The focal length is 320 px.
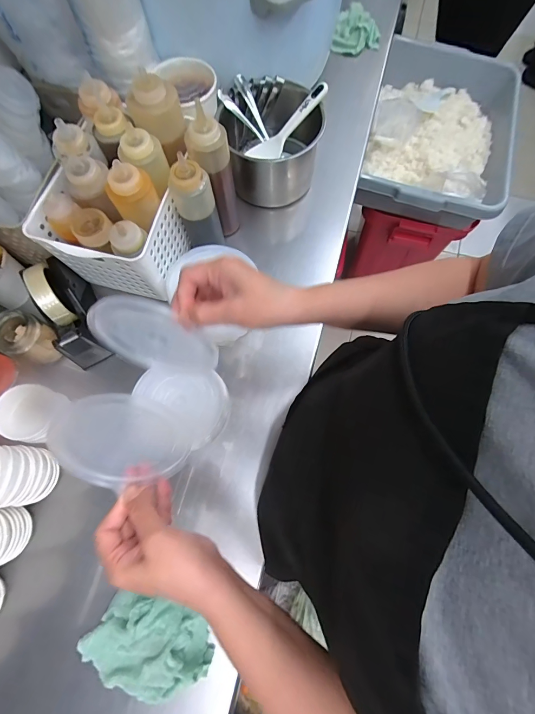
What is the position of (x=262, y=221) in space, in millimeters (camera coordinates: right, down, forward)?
(-9, -261, 623)

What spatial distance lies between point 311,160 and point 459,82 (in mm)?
1084

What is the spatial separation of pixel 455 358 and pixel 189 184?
385mm

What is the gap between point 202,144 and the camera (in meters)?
0.435

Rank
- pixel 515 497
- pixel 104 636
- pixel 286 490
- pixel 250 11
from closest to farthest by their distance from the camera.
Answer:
pixel 515 497 < pixel 286 490 < pixel 104 636 < pixel 250 11

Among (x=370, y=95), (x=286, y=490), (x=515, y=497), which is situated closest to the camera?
(x=515, y=497)

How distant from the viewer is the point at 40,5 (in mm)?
439

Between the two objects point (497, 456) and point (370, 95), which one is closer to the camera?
point (497, 456)

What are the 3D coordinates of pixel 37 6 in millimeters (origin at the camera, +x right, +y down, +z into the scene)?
(-312, -476, 440)

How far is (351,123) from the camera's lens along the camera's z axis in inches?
30.70

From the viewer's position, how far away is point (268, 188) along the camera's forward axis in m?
0.593

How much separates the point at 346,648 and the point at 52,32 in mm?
781

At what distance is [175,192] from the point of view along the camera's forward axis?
43.1 cm

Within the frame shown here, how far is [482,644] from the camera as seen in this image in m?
0.129

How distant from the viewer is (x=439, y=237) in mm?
928

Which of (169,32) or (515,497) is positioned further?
(169,32)

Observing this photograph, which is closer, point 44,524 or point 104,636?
point 104,636

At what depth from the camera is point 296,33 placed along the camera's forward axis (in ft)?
1.769

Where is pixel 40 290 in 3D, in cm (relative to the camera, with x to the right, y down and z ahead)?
(-32.7, -9.6, 46.7)

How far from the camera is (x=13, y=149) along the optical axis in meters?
0.458

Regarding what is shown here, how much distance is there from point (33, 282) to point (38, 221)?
85mm

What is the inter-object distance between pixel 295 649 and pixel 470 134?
124.1 centimetres

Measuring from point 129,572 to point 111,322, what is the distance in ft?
0.749
